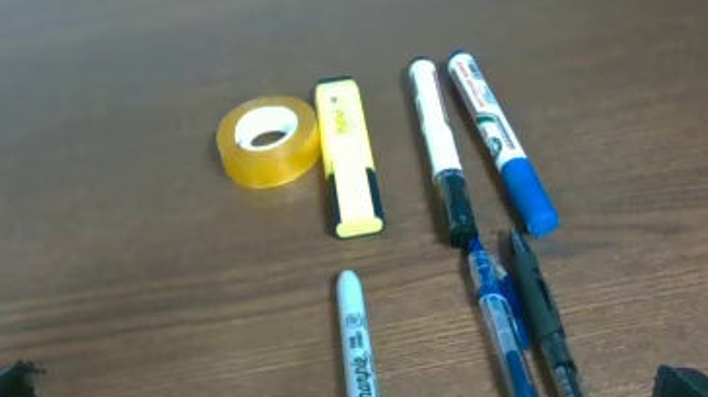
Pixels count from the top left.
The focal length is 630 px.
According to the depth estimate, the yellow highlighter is 36.2 cm from the camera.
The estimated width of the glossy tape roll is 5.3 cm.
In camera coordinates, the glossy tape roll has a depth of 34.9 cm.
